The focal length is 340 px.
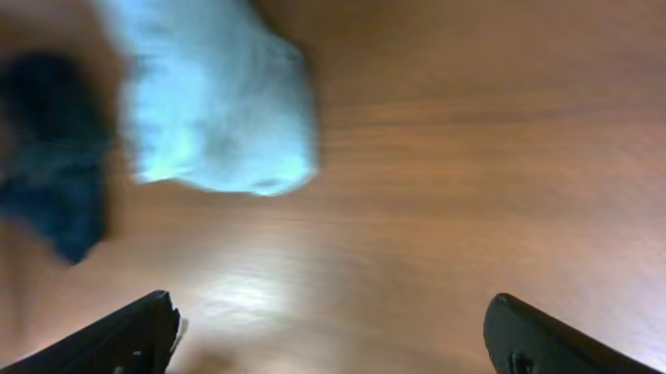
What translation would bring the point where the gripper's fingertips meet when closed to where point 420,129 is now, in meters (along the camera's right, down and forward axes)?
(0.074, -0.081, 0.178)

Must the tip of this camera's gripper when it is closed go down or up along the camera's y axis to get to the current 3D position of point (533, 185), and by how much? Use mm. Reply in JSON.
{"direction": "up", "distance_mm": 35}

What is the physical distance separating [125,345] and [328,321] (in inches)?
11.31

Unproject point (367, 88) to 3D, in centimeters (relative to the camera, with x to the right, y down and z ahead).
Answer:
(3.3, -8.4, 29.1)

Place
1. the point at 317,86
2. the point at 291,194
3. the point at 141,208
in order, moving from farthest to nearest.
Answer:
the point at 141,208 → the point at 291,194 → the point at 317,86

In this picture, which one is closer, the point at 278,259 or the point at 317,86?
the point at 317,86

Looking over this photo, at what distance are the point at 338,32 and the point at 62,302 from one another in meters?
0.70

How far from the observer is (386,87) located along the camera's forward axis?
0.929 ft

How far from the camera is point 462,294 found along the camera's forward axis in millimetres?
271

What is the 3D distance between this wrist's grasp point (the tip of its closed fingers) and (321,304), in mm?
259

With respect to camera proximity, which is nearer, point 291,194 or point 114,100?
point 291,194

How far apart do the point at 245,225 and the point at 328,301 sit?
0.409ft

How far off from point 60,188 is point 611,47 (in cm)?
64.5

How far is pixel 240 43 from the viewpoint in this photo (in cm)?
32.3

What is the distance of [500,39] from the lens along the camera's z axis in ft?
0.79

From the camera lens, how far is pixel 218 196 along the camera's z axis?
0.39 metres

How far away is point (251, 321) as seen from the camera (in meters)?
0.39

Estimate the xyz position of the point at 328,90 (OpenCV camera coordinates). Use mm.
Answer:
(-1, -87, 310)

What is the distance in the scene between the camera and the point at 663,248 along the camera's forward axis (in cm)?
20.9

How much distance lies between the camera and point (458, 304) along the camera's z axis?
27.4 centimetres

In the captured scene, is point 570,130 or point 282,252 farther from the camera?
point 282,252

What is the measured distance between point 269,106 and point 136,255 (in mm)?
332

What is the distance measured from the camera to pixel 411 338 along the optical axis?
29.7 cm

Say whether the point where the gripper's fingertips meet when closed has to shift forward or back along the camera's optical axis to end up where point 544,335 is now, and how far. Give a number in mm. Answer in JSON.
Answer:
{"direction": "back", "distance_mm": 25}

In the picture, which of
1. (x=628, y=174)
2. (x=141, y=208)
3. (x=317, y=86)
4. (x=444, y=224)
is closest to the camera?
(x=628, y=174)

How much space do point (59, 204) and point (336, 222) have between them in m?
0.44

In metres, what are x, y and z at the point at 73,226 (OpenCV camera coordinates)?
(-0.372, 0.060, 0.485)
